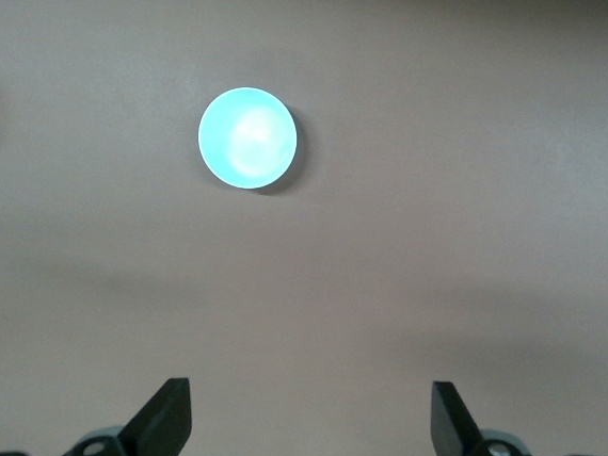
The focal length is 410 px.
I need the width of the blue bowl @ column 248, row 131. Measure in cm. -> Maybe 11.8 cm.
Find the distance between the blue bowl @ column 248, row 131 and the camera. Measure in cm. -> Roughly 53.3 cm from the viewpoint.
